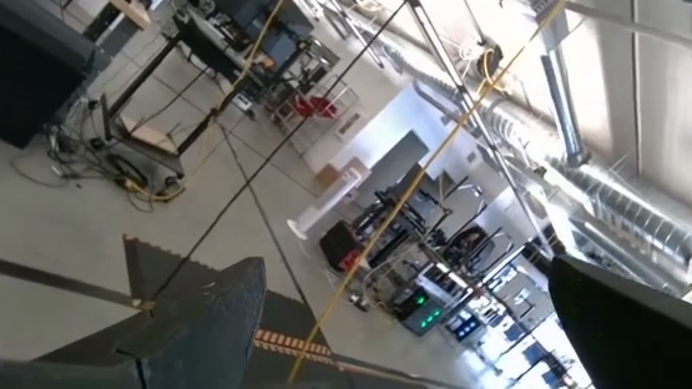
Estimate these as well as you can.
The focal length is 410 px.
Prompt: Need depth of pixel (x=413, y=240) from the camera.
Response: 4.63 metres.

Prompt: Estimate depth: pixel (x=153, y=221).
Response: 2.44 metres.

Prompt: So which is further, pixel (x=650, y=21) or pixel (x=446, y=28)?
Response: Pixel (x=446, y=28).

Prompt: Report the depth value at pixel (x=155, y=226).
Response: 2.41 metres.

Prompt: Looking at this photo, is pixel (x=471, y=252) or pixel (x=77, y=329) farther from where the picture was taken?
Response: Pixel (x=471, y=252).

